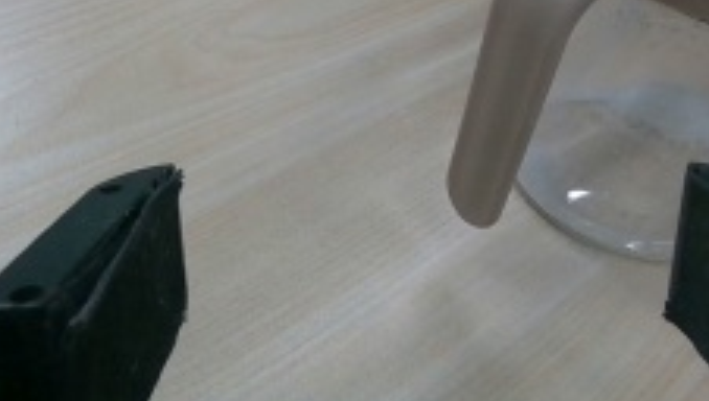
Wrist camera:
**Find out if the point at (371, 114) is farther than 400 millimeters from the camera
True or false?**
False.

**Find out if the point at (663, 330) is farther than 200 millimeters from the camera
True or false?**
False.

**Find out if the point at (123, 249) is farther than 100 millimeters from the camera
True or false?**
False.

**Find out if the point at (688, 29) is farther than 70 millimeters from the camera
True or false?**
True.

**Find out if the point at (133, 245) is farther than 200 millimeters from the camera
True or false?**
False.

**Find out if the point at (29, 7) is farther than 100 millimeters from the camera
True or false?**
True.

